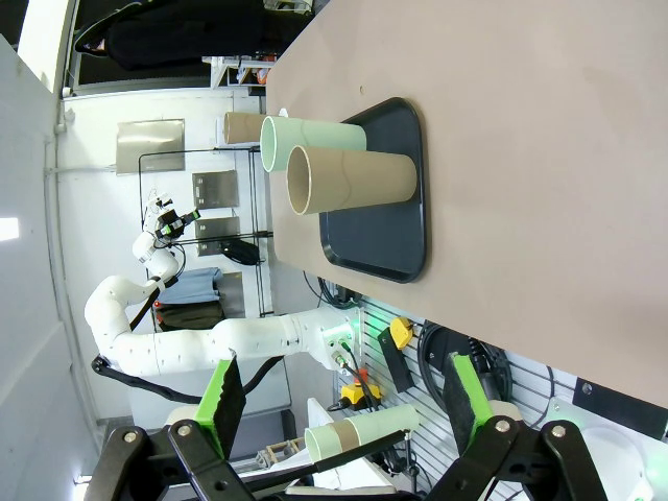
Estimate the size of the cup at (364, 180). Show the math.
True span ≈ 17.2 cm
Edge pixels: (287, 180), (416, 180)
Apparent span = 416 - 287 = 129 px
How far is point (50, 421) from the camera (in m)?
2.74
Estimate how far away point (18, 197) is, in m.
2.50
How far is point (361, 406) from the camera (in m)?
0.94
